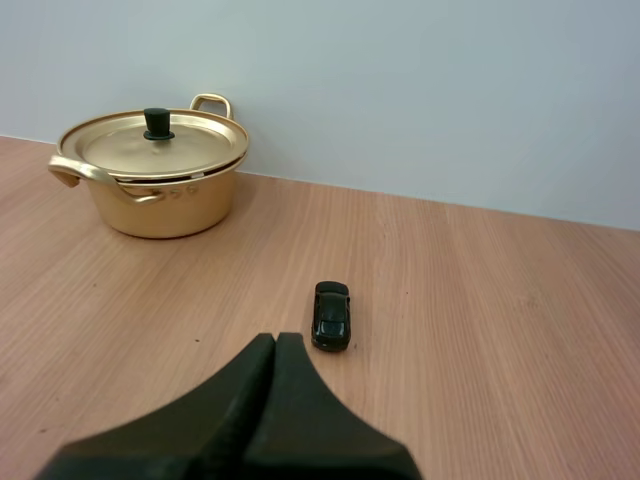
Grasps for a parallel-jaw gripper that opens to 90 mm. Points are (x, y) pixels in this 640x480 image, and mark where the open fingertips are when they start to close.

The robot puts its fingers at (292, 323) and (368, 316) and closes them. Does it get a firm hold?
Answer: Yes

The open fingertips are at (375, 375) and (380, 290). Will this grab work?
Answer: No

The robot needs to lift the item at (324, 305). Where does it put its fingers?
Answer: [[298, 316], [363, 321]]

